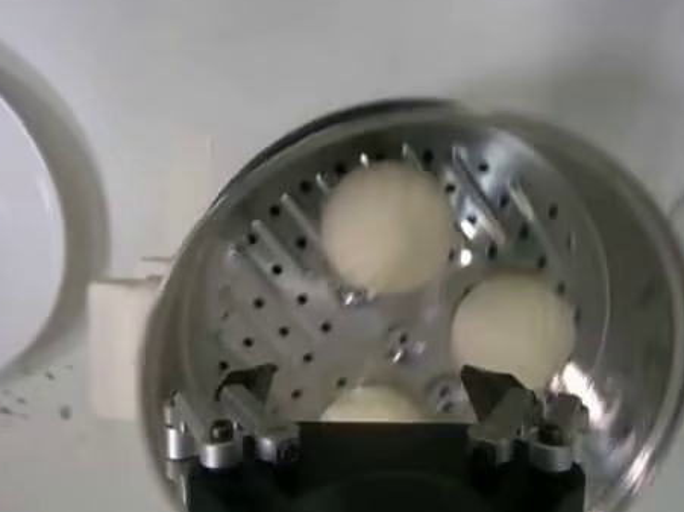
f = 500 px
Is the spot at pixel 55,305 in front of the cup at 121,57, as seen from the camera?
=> Not visible
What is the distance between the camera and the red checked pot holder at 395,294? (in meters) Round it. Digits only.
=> Red checked pot holder not visible
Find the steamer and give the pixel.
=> 287,280
